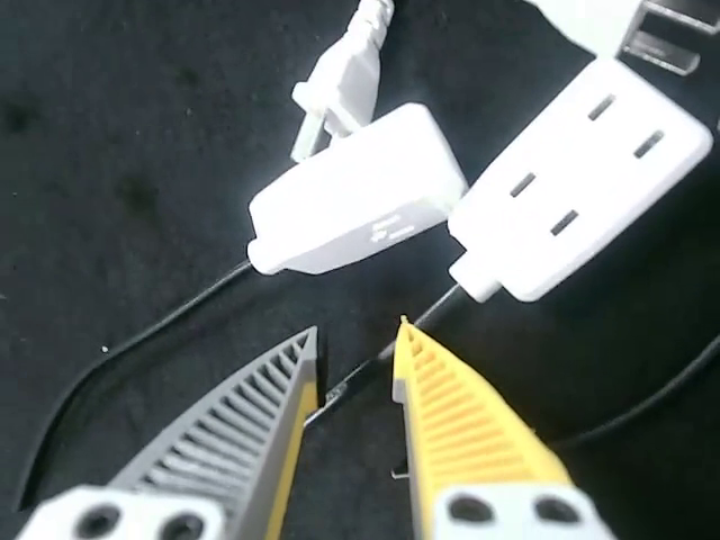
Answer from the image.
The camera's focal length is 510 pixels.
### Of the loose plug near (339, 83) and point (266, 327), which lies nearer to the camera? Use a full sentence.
Of the loose plug near (339, 83) and point (266, 327), the lower depth value goes to the loose plug near (339, 83).

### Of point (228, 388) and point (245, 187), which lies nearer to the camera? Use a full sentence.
Of point (228, 388) and point (245, 187), the lower depth value goes to point (228, 388).

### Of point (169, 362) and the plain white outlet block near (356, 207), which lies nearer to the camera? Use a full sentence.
Of point (169, 362) and the plain white outlet block near (356, 207), the lower depth value goes to the plain white outlet block near (356, 207).

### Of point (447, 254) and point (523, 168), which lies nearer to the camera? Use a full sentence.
Of point (447, 254) and point (523, 168), the lower depth value goes to point (523, 168).

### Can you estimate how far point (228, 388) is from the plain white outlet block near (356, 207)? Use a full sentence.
The vector from the plain white outlet block near (356, 207) to point (228, 388) has a length of 2 inches.

